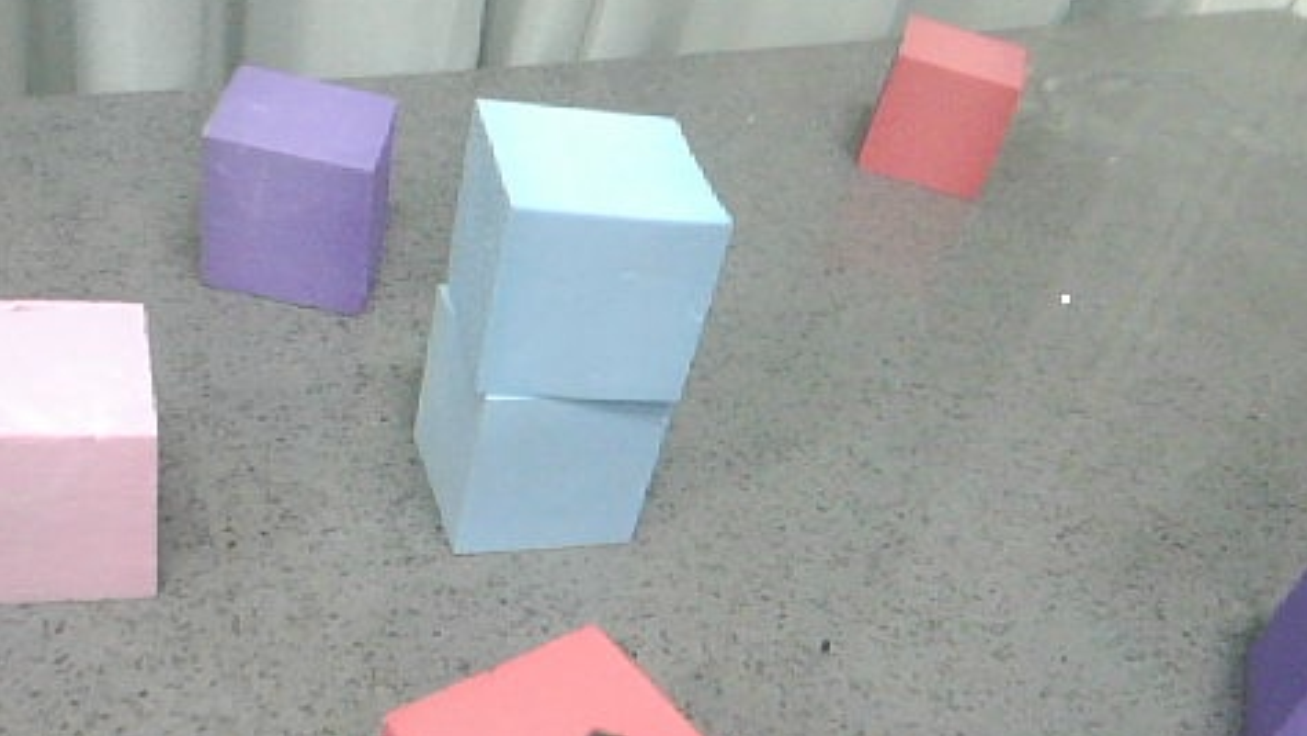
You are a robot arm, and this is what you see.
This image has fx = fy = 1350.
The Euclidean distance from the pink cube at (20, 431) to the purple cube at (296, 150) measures 17.6 cm.
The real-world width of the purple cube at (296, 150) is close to 6.3 cm.
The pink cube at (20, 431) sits 33.4 cm from the camera.
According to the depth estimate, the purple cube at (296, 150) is 46.8 cm from the camera.
